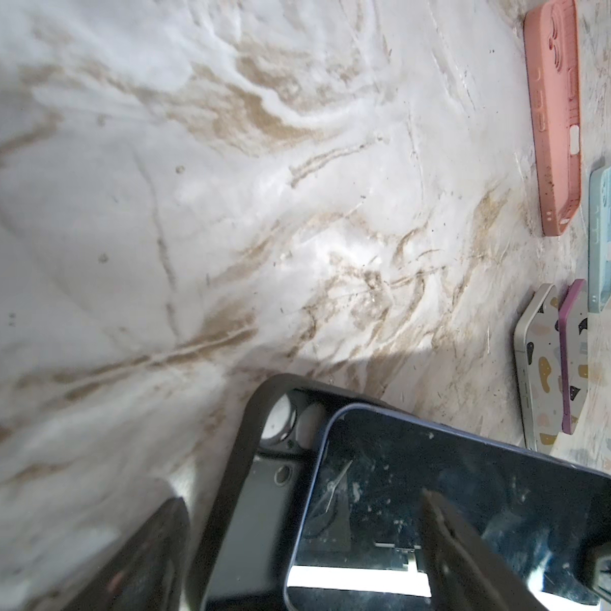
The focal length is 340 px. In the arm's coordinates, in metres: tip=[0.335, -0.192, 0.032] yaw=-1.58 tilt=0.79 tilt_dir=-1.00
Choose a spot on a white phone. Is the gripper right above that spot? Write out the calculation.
White phone: at (529, 370)
Spot straight below the gripper: (265, 494)
Error right in the picture ≈ 0.227 m
Error up in the picture ≈ 0.006 m
Picture right, in the arm's axes = (cos(yaw), sin(yaw)) = (cos(-1.58), sin(-1.58)) = (-0.009, -1.000)
Picture up, in the arm's axes = (-sin(yaw), cos(yaw)) = (1.000, -0.009)
Move = error right × picture right + error up × picture up = 0.227 × (-0.009, -1.000) + 0.006 × (1.000, -0.009) = (0.004, -0.227) m
Goal = tip + move = (0.335, -0.192) + (0.004, -0.227) = (0.339, -0.419) m
Distance to move = √(0.004² + (-0.227)²) = 0.227 m
Lined up (within 0.02 m)? 0.227 ≥ 0.02, so no
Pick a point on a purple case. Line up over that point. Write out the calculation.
Purple case: at (567, 354)
Spot straight below the gripper: (265, 494)
Error right in the picture ≈ 0.329 m
Error up in the picture ≈ 0.007 m
Picture right, in the arm's axes = (cos(yaw), sin(yaw)) = (cos(-1.58), sin(-1.58)) = (-0.009, -1.000)
Picture up, in the arm's axes = (-sin(yaw), cos(yaw)) = (1.000, -0.009)
Move = error right × picture right + error up × picture up = 0.329 × (-0.009, -1.000) + 0.007 × (1.000, -0.009) = (0.004, -0.329) m
Goal = tip + move = (0.335, -0.192) + (0.004, -0.329) = (0.339, -0.521) m
Distance to move = √(0.004² + (-0.329)²) = 0.329 m
Lined up to begin with (within 0.02 m)? 0.329 ≥ 0.02, so no
